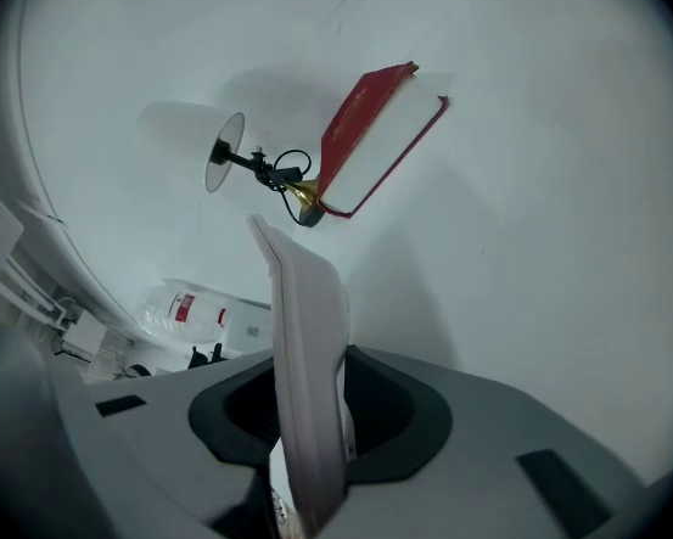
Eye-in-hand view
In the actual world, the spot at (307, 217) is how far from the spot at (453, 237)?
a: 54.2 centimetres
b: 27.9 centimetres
b
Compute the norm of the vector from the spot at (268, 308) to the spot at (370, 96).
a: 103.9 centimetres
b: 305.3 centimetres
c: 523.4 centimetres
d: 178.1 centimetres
a
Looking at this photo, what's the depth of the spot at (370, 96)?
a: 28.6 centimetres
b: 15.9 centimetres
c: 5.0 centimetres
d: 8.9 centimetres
b
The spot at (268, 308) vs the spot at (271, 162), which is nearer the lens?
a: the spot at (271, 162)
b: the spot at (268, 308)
a
